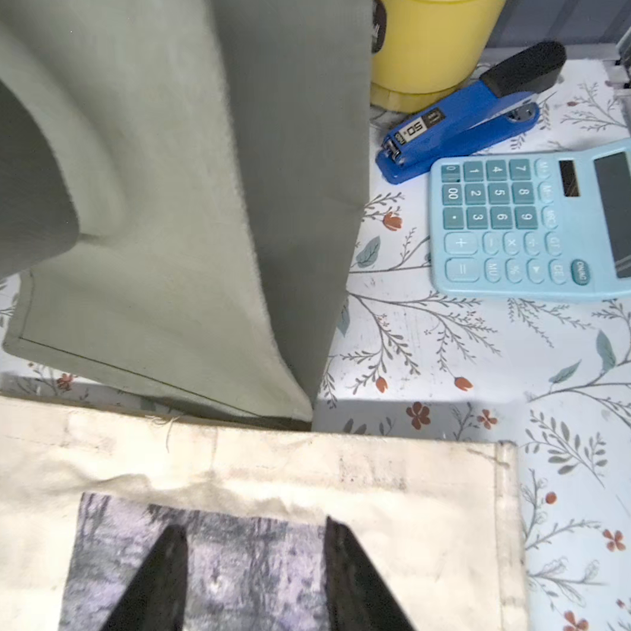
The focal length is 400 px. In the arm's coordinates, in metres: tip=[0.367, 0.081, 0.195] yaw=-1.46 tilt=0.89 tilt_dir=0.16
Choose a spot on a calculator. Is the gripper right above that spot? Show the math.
Calculator: pixel (552, 222)
Spot straight below the gripper: (278, 523)
Gap right in the picture ≈ 0.214 m
Gap up in the picture ≈ 0.198 m
Picture right, in the arm's axes = (cos(yaw), sin(yaw)) = (cos(-1.46), sin(-1.46)) = (0.111, -0.994)
Picture up, in the arm's axes = (-sin(yaw), cos(yaw)) = (0.994, 0.111)
Move = gap right × picture right + gap up × picture up = 0.214 × (0.111, -0.994) + 0.198 × (0.994, 0.111) = (0.221, -0.191) m
Target = tip + move = (0.367, 0.081) + (0.221, -0.191) = (0.588, -0.110) m
Distance to move = √(0.221² + (-0.191)²) = 0.292 m
Lined up (within 0.02 m)? 0.292 ≥ 0.02, so no
